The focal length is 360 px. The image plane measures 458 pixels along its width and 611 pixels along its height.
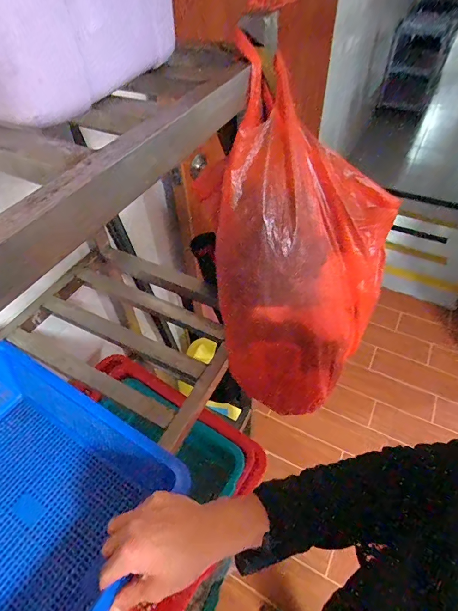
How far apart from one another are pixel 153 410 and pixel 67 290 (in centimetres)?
38.2

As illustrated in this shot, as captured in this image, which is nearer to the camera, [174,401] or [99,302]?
[174,401]

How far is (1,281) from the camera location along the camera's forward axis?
218 millimetres

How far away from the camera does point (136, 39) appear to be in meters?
0.343

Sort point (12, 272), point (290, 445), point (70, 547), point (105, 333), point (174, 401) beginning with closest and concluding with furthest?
point (12, 272) < point (70, 547) < point (174, 401) < point (105, 333) < point (290, 445)

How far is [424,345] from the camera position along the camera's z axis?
1764 mm

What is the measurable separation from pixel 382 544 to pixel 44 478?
470 mm

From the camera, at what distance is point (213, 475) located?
0.807m

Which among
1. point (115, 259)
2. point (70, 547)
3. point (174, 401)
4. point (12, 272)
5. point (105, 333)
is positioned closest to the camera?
point (12, 272)

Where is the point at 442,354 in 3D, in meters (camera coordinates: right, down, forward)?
(1.016, 0.232, 1.711)

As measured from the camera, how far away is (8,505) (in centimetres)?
51.9

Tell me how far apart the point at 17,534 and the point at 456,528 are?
0.548 metres

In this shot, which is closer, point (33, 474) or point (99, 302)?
point (33, 474)

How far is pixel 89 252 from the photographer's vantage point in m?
0.876

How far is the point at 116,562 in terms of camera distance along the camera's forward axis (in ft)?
1.151

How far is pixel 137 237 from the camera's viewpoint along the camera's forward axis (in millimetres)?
1124

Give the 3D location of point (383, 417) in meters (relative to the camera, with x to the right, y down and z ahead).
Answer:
(0.708, 0.512, 1.643)

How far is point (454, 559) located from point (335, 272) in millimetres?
353

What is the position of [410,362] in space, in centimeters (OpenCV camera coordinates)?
(88.2, 27.7, 174.6)

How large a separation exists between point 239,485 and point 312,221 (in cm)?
61.4

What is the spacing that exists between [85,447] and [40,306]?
36.6cm

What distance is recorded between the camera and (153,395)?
63.8cm

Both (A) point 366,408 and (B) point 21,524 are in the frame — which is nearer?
(B) point 21,524
